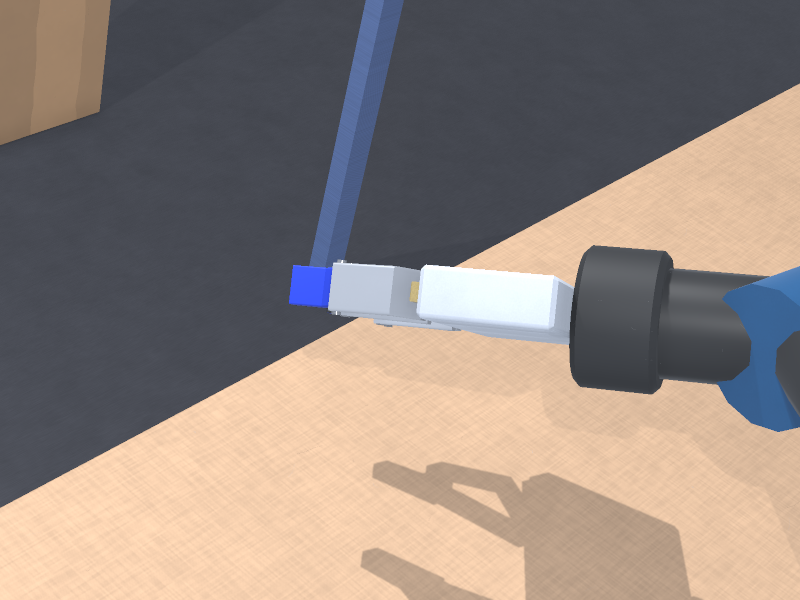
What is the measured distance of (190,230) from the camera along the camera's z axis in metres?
2.454

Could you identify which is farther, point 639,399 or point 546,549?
point 639,399

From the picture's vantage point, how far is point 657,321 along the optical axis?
0.695m

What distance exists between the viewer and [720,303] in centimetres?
69.5

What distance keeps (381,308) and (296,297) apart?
56 mm

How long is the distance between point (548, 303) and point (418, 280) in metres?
0.074

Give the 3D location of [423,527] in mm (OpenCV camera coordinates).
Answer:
(12, 118, 790)

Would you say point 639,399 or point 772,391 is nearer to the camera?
point 772,391

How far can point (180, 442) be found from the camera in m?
0.802

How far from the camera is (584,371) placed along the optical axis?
2.338ft

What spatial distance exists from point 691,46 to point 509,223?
954 mm

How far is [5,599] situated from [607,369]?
297 mm

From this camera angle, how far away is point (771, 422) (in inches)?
27.19

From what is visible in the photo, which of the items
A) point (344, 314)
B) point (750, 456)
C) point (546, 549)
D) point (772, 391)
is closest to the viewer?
point (772, 391)

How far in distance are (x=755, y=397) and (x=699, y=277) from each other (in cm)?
6.1

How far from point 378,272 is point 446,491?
163 mm

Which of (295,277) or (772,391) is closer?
(772,391)

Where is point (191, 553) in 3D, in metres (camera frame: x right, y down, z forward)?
(-0.102, 0.124, 0.743)

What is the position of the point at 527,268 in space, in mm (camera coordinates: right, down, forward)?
(84, -21, 996)

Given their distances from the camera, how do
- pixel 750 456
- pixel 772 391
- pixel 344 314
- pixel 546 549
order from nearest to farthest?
pixel 772 391
pixel 344 314
pixel 546 549
pixel 750 456

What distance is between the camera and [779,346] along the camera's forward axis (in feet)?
2.218

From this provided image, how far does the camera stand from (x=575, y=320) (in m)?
0.702

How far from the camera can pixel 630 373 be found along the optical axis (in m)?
0.705
